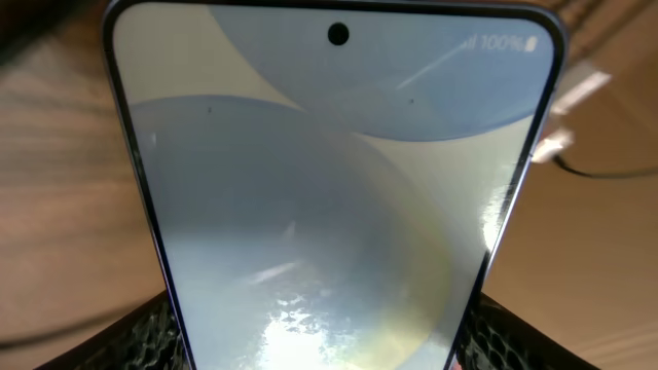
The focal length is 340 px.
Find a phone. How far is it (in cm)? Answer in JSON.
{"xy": [332, 119], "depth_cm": 6.1}
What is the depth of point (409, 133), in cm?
6.2
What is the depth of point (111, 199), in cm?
12.2
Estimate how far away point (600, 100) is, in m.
0.566
